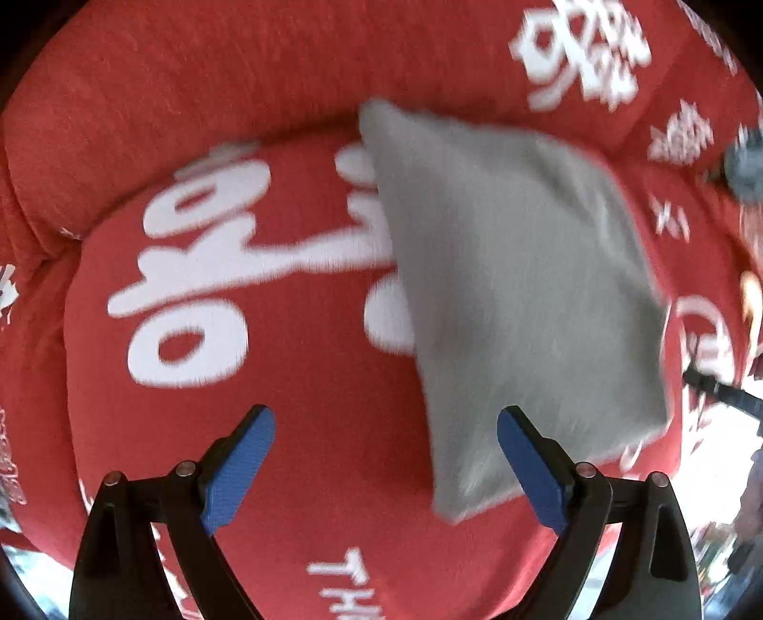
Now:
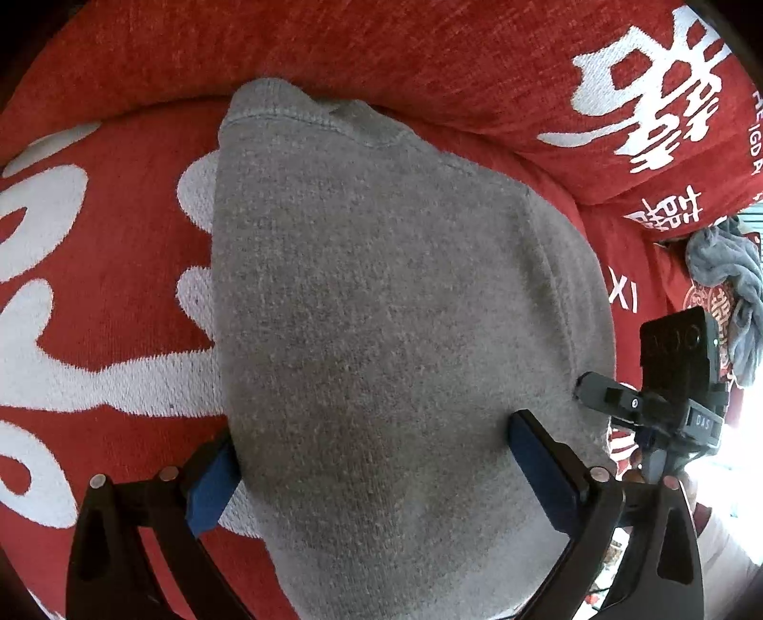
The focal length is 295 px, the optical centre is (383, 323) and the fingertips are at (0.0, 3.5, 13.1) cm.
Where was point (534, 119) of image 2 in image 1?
[517, 96]
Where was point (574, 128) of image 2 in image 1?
[543, 92]
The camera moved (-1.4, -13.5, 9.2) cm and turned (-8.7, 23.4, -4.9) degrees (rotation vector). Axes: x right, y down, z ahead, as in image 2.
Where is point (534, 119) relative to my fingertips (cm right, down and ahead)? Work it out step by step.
Same point in image 1: (517, 96)
Lens distortion: too large to triangulate
Depth by eye ≈ 11.6 cm
Right of the camera ≈ 8.2 cm
Down from the camera ≈ -11.1 cm
From the fingertips = (right, down, depth) - fingertips = (8.2, -11.1, 11.6) - (0.0, 3.5, 13.1) = (8.2, -14.6, -1.5) cm
Between the fingers? no
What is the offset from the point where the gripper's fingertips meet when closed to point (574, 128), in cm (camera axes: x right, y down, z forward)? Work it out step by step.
Same point in image 1: (543, 92)
Lens distortion: too large to triangulate
Depth by eye ≈ 11.4 cm
Right of the camera ≈ 11.0 cm
Down from the camera ≈ -11.2 cm
From the fingertips = (right, down, depth) - fingertips = (11.0, -11.2, 11.4) - (0.0, 3.5, 13.1) = (11.0, -14.7, -1.7) cm
Between the fingers? no
